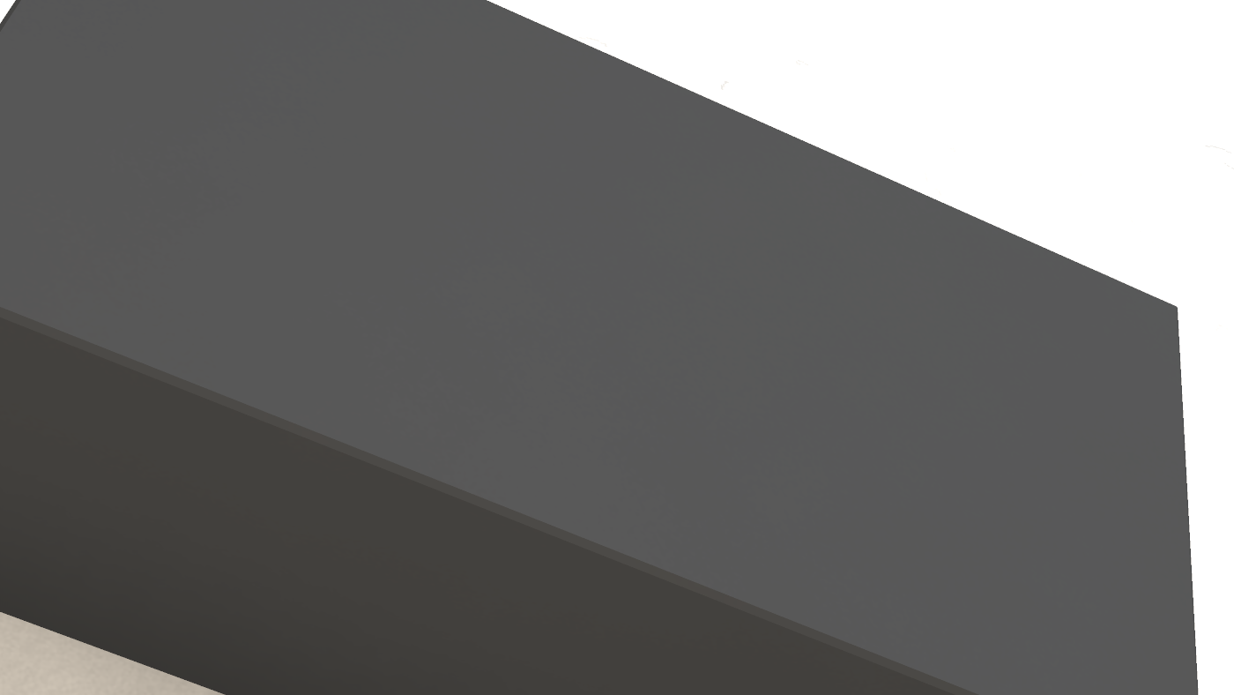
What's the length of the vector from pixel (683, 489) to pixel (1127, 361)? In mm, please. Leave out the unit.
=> 89
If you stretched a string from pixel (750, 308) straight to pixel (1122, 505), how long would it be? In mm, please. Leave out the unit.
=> 61
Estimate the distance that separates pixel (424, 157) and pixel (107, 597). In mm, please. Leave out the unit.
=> 74
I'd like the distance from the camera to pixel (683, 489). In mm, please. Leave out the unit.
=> 245
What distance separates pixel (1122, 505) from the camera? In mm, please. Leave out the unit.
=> 276
